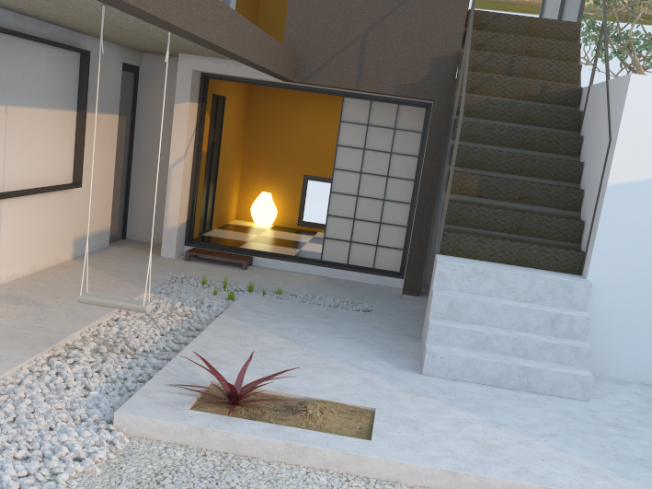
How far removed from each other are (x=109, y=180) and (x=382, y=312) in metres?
3.56

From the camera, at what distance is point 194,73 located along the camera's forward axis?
8.88 m

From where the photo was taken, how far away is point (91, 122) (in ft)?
27.4

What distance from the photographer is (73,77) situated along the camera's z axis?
773cm

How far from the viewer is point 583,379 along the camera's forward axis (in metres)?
5.55

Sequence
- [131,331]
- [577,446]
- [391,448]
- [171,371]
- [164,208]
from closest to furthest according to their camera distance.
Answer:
[391,448]
[577,446]
[171,371]
[131,331]
[164,208]

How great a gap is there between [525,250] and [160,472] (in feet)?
12.0

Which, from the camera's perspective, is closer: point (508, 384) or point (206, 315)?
point (508, 384)

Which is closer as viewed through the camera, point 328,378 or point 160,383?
point 160,383

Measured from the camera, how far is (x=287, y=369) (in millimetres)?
4866

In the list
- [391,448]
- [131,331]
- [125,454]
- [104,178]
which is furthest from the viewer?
[104,178]

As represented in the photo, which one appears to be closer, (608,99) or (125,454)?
(125,454)

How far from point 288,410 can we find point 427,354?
1.42 metres

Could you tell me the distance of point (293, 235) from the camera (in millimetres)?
11334

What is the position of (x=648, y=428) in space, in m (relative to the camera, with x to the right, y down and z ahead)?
(2.07, 1.18, 5.15)

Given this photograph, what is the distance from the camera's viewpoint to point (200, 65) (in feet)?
28.8

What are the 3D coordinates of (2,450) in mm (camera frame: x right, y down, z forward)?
(-1554, 986, 3796)

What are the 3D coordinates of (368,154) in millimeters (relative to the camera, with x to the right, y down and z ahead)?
(468, -991, 9169)

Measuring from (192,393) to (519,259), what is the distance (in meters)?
3.00

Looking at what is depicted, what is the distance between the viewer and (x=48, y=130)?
7.33 metres

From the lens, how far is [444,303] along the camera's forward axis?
598cm

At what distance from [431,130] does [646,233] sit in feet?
9.04

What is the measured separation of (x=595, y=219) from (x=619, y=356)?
42.2 inches
